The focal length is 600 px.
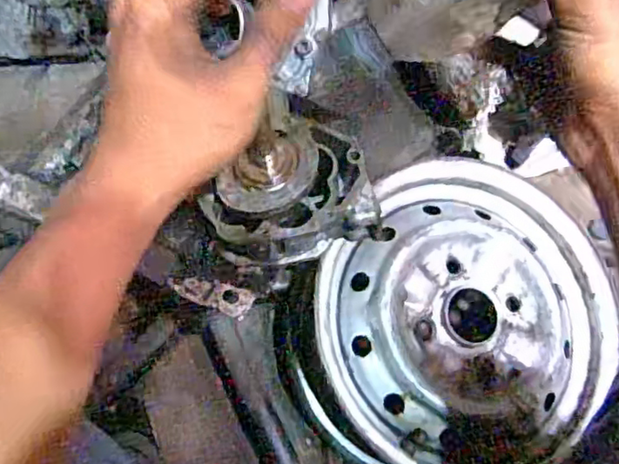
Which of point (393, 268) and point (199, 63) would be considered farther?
point (393, 268)

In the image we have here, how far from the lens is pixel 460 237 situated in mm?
686

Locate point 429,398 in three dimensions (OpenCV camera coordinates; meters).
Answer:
(0.121, 0.165, 0.600)

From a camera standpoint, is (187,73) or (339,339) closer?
(187,73)

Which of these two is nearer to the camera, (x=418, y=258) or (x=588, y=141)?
(x=588, y=141)

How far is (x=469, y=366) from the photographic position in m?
0.640

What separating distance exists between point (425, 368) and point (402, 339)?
0.125ft

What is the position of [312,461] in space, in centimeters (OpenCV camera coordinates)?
(0.6, 26.9, 71.8)

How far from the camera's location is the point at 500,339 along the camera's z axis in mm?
658

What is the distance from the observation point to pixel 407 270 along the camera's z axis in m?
0.645

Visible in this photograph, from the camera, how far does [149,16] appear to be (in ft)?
0.857

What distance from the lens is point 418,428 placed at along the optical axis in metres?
0.608

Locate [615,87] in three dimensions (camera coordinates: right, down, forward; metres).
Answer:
(0.134, -0.063, 0.254)

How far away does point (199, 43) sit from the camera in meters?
0.268

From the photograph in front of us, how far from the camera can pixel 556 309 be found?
2.213ft

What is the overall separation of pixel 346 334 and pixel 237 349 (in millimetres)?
165

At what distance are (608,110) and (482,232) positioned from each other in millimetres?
430

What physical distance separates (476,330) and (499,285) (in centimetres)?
12.5

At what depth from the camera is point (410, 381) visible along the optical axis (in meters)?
0.610

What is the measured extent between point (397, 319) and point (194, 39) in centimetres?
42.8

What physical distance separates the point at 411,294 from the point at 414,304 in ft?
0.036
